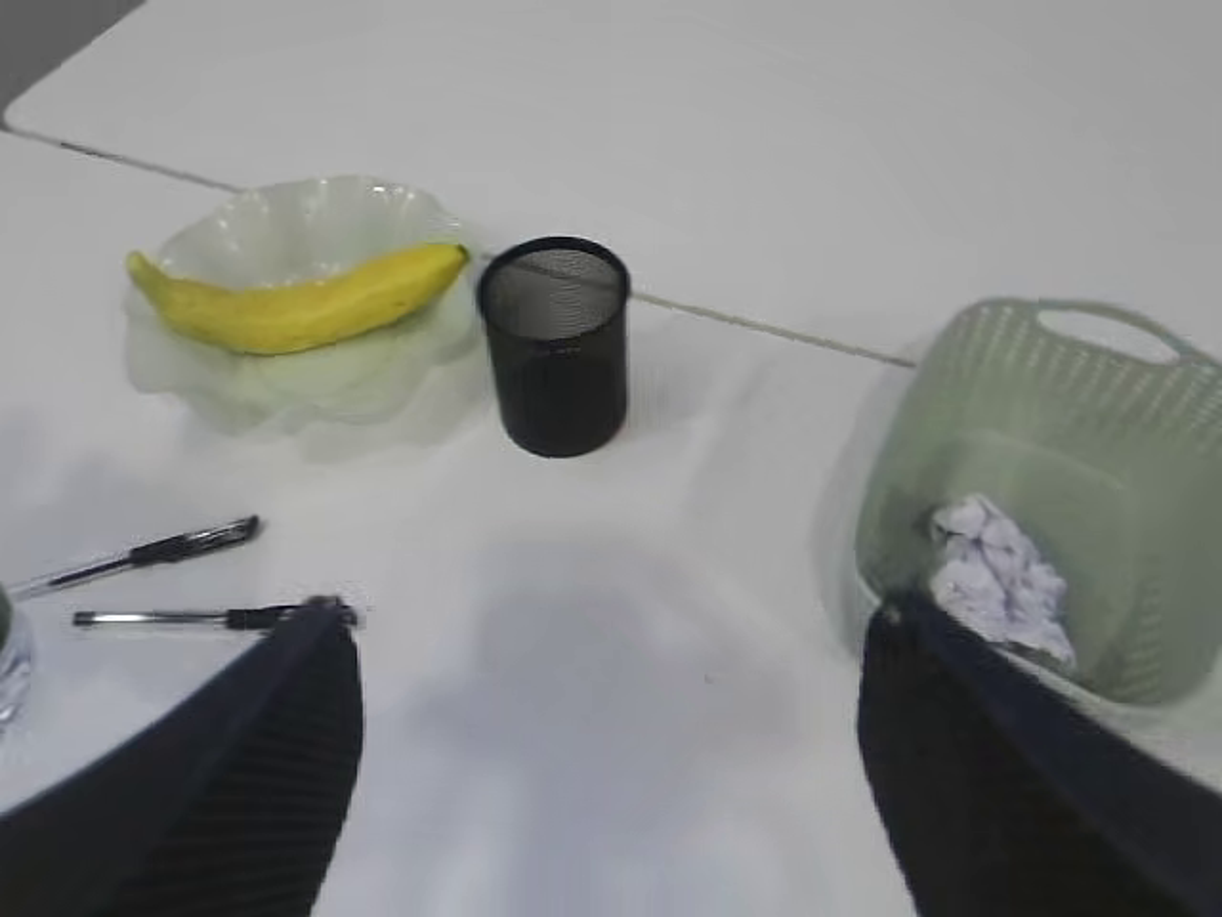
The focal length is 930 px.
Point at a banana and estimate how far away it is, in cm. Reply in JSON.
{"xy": [277, 319], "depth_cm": 60.5}
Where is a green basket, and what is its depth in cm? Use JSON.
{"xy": [1093, 440], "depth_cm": 52.3}
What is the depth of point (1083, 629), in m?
0.472
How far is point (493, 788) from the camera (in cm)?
44.2
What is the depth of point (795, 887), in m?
0.408
